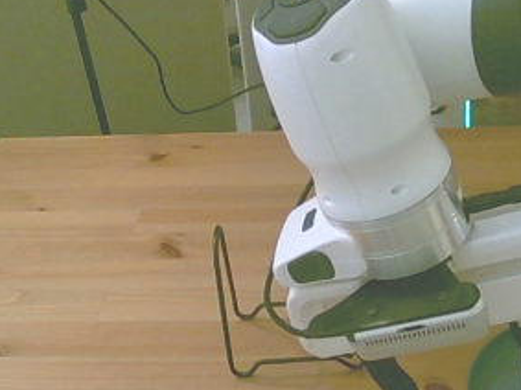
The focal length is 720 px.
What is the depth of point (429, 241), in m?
0.430
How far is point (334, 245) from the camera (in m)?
0.443
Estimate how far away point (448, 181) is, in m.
0.431
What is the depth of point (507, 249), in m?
0.449
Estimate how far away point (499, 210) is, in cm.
45.2
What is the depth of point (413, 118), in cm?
40.0
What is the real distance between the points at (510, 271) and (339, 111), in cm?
16.6
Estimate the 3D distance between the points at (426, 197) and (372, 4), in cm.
11.5
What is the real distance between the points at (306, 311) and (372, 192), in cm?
12.7
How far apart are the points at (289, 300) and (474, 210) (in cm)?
13.8
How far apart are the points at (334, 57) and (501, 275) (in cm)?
18.9
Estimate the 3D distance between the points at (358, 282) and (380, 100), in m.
0.138
